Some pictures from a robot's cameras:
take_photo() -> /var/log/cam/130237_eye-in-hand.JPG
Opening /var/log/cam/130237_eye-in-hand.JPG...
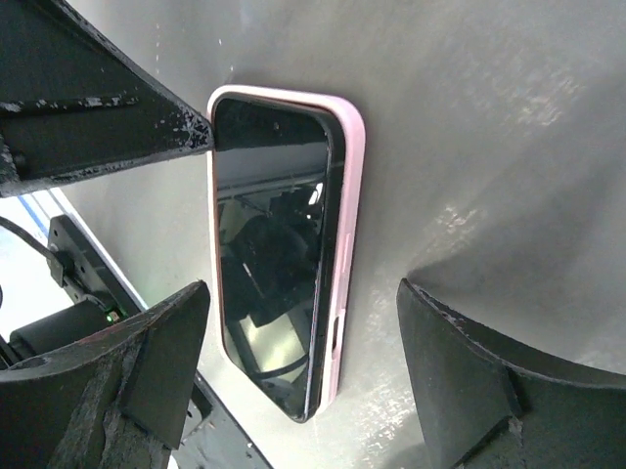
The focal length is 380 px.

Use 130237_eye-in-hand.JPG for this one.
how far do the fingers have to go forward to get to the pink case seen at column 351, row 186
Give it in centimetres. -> 2.3 cm.
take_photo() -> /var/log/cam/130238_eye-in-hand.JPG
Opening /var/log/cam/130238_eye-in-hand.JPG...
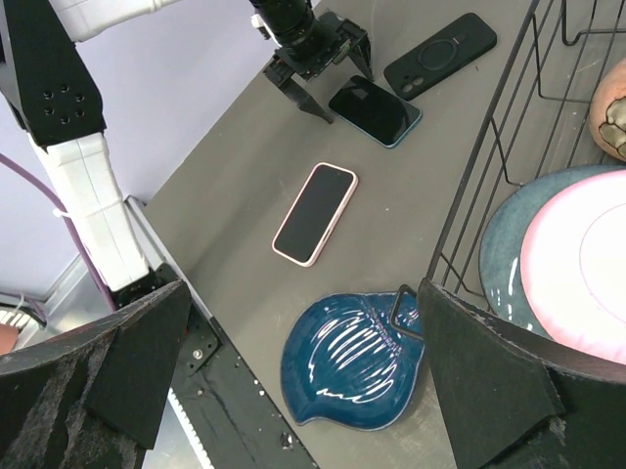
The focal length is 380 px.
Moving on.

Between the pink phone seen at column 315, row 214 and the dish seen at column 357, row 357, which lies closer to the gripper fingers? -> The dish.
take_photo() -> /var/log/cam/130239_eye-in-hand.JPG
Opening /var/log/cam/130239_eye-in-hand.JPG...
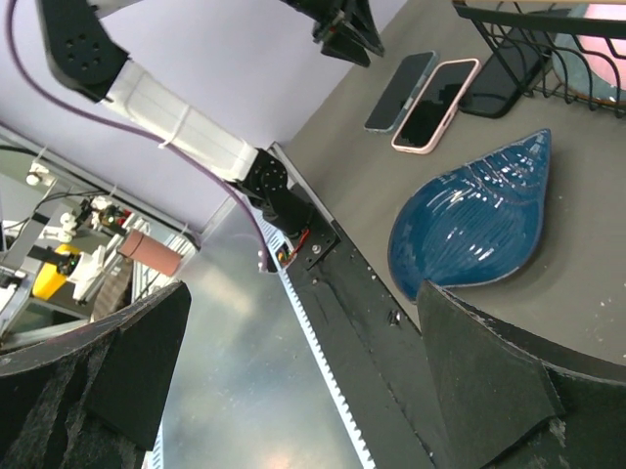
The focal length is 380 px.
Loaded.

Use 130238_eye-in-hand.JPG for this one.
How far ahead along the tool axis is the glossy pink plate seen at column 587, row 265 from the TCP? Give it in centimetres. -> 11.2 cm.
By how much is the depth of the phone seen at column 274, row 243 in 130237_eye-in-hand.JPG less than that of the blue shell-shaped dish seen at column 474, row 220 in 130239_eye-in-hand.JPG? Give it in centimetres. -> 23.8 cm.
